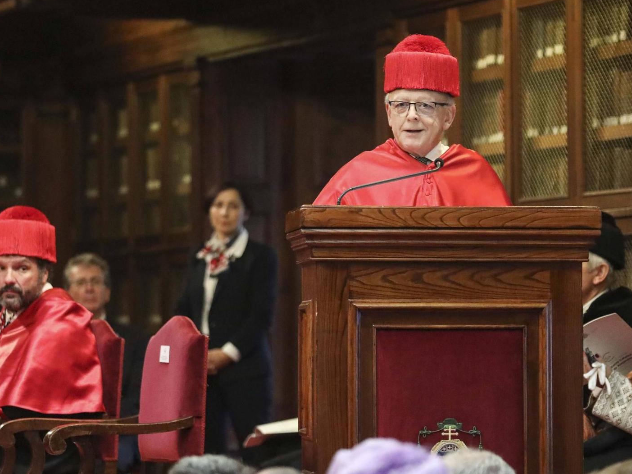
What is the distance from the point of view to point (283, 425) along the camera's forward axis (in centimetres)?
1134

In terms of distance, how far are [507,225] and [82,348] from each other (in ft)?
13.8

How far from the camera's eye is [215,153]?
18.3 meters

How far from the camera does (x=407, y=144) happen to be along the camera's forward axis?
7808 millimetres

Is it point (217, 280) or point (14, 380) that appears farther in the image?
point (217, 280)

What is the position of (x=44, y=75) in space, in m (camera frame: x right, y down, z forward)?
(-1.90, -1.13, 20.88)

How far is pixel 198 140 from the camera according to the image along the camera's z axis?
18.4 m

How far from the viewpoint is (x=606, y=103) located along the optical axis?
13334 mm

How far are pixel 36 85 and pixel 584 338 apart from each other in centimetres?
1251

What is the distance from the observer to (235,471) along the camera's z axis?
21.8 feet

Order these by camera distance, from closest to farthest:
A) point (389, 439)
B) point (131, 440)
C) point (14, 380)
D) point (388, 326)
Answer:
point (389, 439) → point (388, 326) → point (14, 380) → point (131, 440)

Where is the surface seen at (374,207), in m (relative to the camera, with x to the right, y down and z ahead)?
(0.13, -0.06, 6.45)

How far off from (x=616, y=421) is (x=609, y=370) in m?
0.25

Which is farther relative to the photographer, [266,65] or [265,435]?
[266,65]

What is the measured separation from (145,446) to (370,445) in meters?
5.20

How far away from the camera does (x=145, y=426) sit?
9087mm

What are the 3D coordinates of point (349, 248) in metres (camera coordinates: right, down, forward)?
(0.07, 0.02, 6.43)

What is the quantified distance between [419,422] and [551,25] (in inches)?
297

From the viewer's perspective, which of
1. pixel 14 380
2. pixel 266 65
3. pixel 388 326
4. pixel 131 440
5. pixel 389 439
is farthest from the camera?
pixel 266 65

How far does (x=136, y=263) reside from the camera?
64.9ft

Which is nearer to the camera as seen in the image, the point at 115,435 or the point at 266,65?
the point at 115,435

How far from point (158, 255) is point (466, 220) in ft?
42.6

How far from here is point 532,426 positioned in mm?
6564
